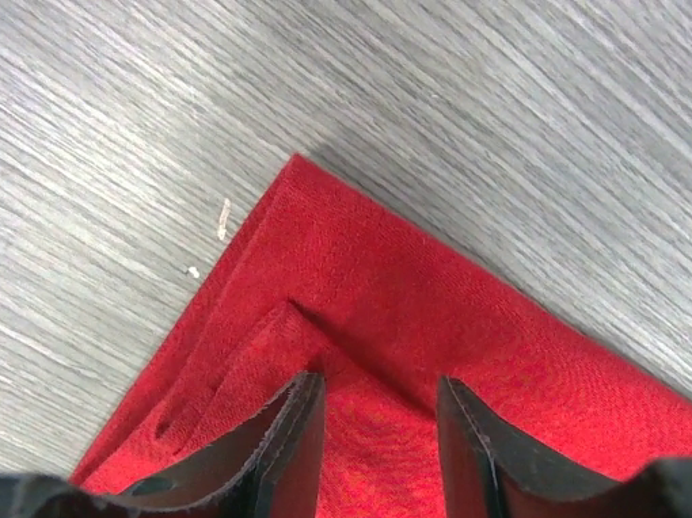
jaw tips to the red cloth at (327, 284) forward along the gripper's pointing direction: 0.8 inches
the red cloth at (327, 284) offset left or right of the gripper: left 0.5 inches
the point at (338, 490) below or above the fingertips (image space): below
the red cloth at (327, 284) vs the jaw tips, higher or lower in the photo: higher
